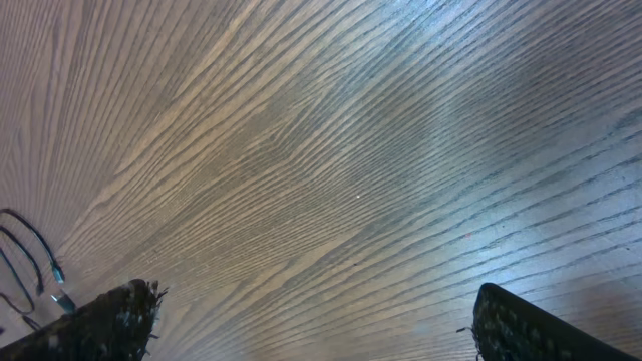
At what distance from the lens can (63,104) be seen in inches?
12.74

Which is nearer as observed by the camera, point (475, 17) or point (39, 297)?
point (475, 17)

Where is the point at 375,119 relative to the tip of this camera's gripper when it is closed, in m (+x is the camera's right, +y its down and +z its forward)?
(0.035, -0.071, 0.103)

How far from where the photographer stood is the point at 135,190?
333 millimetres

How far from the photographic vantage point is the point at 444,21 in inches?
6.37

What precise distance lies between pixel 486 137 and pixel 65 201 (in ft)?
1.54

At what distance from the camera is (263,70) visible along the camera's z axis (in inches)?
8.49

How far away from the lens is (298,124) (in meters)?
0.22

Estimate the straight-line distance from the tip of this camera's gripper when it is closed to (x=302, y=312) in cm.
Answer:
22.7

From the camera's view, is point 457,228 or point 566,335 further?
point 457,228

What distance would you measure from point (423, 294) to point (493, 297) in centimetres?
16.0

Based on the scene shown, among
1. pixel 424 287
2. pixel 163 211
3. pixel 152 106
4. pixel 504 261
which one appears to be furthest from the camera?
pixel 163 211

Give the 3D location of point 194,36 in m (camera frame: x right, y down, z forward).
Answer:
(-0.087, -0.100, 0.227)

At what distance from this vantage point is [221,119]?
24.7 centimetres

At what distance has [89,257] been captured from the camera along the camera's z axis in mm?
444

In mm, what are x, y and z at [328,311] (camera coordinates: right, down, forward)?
(9, 117, 287)

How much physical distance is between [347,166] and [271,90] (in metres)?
0.07

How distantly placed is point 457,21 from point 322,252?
18.2 centimetres

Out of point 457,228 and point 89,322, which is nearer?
point 89,322

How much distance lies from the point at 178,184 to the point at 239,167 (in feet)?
0.26

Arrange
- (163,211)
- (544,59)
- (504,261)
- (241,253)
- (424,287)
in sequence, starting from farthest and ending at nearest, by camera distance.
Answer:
(163,211), (241,253), (424,287), (504,261), (544,59)

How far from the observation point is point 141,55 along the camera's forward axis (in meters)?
0.25

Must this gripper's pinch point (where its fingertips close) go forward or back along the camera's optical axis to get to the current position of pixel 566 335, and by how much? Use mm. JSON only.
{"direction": "back", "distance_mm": 29}

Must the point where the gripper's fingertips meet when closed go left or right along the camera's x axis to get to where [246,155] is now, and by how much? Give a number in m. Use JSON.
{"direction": "left", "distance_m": 0.055}

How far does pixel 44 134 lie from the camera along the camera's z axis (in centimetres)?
36.2

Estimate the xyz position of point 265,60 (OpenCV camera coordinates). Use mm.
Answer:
(-34, -77, 212)

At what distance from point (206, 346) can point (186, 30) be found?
370 mm
